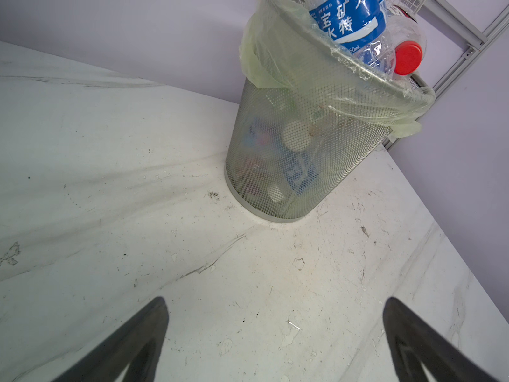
**Question:** how far ahead along the gripper direction is the bin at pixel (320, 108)
A. 116 mm B. 71 mm C. 312 mm D. 190 mm
**Answer:** D

**Question:** What move in the plane at right angles to the fingers makes the tool tip face the bin head-on?
A. right: 47 mm; up: 54 mm B. left: 47 mm; down: 54 mm C. left: 47 mm; up: 54 mm D. right: 47 mm; down: 54 mm
**Answer:** A

